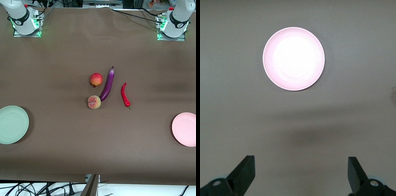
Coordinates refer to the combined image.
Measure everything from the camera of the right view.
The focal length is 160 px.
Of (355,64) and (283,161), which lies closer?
(355,64)

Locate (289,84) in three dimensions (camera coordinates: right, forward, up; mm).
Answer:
(-27, 527, 45)

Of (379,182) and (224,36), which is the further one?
(224,36)

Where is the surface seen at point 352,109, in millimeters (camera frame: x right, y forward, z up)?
(187, 528, -41)

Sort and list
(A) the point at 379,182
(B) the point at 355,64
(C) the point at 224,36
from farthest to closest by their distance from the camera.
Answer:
(C) the point at 224,36 → (B) the point at 355,64 → (A) the point at 379,182

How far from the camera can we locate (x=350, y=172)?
0.446 feet

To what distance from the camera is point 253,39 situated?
0.537 metres

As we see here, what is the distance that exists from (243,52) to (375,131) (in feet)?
1.726

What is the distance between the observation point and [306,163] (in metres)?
0.571

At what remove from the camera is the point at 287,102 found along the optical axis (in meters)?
0.550

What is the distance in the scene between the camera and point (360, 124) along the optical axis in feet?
1.743

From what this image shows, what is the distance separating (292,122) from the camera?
21.95 inches

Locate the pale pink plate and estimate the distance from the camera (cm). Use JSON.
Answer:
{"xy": [294, 58], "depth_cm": 52.0}

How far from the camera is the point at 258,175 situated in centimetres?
59.8

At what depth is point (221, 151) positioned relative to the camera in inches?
23.70

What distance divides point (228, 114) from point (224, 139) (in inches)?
3.81

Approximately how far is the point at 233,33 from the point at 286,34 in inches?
7.04

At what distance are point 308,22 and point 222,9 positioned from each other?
0.283m
